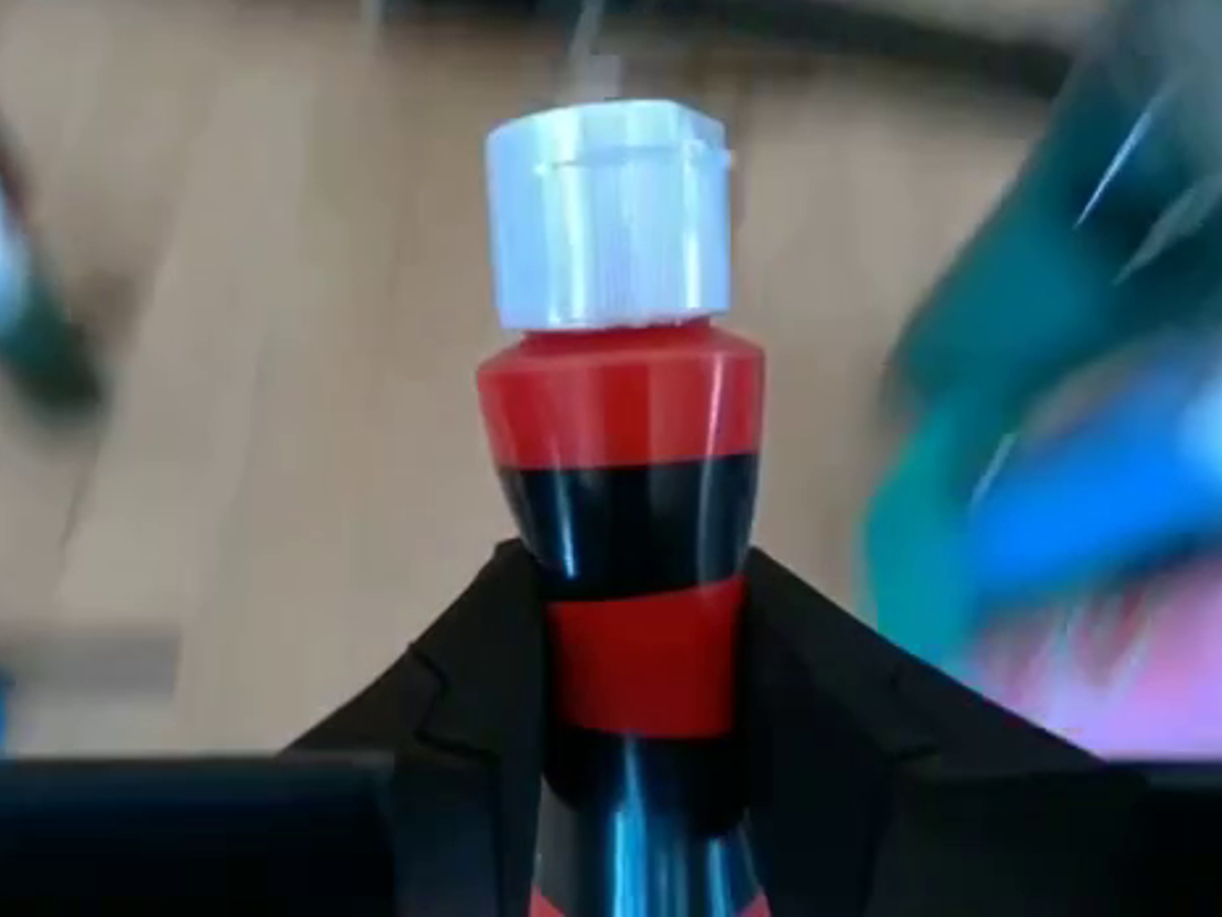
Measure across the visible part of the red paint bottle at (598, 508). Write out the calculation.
Actual span ≈ 2.6 cm
Edge pixels: (514, 509), (753, 508)
Apparent span = √((753 - 514)² + (509 - 508)²) = 239 px
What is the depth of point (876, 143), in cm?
45.0
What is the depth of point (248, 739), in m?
0.28
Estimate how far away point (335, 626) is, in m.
0.30
